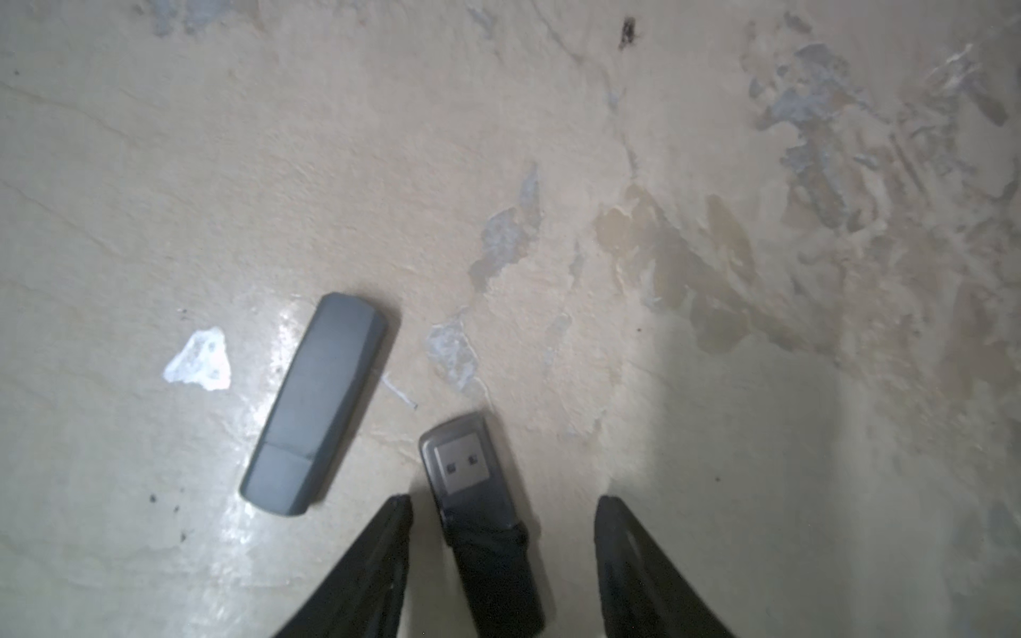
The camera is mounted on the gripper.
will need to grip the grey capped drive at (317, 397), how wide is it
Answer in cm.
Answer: 2.0 cm
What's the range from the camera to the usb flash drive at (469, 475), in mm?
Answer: 96 mm
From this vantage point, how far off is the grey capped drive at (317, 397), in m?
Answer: 0.096 m
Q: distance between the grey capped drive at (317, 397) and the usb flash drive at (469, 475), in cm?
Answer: 4.5 cm
